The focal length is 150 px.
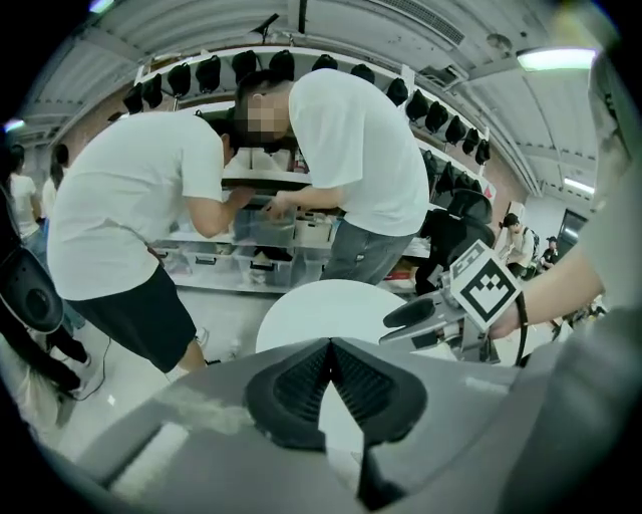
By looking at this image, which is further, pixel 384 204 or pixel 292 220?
pixel 292 220

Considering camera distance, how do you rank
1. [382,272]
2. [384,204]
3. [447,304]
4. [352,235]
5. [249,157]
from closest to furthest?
[447,304] < [384,204] < [352,235] < [382,272] < [249,157]

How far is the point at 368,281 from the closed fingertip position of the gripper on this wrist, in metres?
0.564

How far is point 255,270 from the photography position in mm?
1040

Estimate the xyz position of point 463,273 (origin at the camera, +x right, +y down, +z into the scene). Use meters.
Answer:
(0.164, 0.015, 0.142)

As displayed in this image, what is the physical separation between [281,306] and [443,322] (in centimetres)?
37.8

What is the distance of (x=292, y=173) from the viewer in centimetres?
81.9

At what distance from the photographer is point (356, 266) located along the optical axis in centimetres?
57.3

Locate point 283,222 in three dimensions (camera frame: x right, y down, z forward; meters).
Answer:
(-0.249, -0.231, 0.884)

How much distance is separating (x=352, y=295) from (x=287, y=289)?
30.03 inches

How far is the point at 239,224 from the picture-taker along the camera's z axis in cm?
84.3

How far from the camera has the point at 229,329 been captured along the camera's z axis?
944mm

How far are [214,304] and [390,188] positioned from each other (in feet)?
4.724

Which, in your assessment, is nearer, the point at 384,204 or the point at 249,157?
the point at 384,204

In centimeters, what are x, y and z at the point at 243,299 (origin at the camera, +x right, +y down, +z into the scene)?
(-69.4, 33.4, 118.3)

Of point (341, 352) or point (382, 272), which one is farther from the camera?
point (382, 272)

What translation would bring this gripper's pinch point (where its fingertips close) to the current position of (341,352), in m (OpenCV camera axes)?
(0.003, 0.006, -0.021)

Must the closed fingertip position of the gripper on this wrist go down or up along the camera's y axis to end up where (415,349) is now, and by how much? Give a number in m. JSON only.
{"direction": "down", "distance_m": 0.070}

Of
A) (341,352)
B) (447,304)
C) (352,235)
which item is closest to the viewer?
(341,352)

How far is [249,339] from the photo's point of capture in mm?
915

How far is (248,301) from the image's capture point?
1.175 m

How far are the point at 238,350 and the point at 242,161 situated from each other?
48.69 inches

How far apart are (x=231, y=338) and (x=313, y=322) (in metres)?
0.855

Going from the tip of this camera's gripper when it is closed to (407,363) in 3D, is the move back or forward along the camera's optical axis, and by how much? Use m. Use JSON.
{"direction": "back", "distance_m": 0.047}

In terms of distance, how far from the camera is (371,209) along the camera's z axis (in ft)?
1.548

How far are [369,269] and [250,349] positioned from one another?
2.972ft

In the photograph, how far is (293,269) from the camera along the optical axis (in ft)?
3.725
